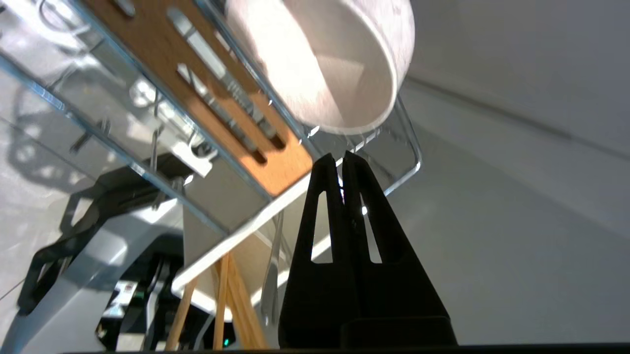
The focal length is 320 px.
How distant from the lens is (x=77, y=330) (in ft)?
2.029

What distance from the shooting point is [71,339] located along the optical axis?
2.038 feet

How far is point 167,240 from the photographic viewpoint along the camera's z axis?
0.600 m

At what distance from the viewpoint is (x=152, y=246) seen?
0.593 meters

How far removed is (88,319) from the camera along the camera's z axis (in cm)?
61.7

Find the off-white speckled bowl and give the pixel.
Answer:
(324, 64)
